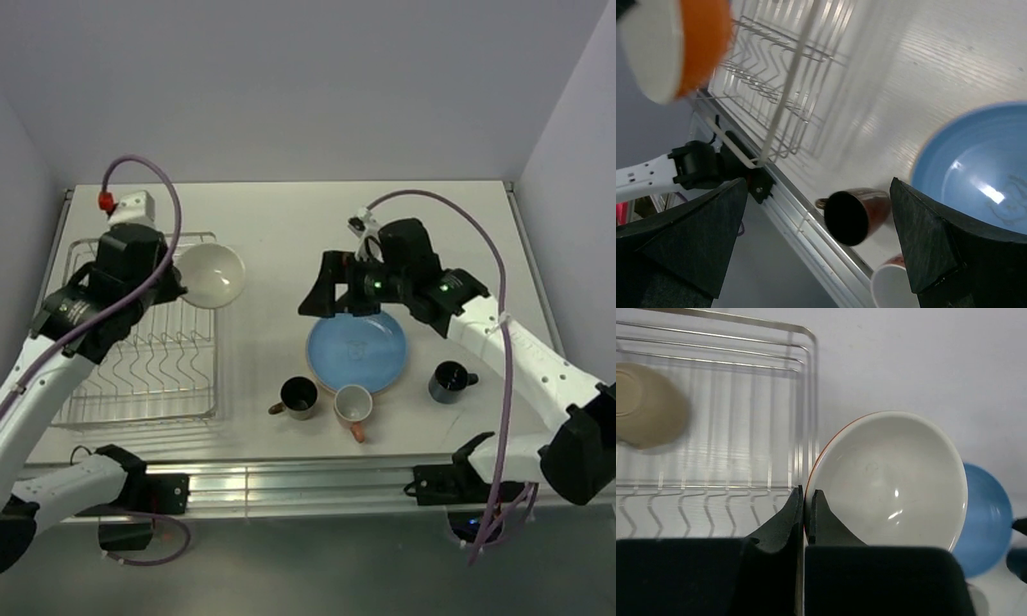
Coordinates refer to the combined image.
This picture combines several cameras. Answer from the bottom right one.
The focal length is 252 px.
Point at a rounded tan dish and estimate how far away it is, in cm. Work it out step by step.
Pixel: (644, 405)
Opposite edges: (653, 370), (653, 447)
Span in pixels = 447 − 370 = 77 px
True span ≈ 10.1 cm
Distance = focal length × true span ÷ span in pixels = 252 × 10.1 ÷ 77 = 33.1 cm
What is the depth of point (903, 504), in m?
0.192
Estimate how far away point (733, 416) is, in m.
0.407
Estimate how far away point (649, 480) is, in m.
0.368
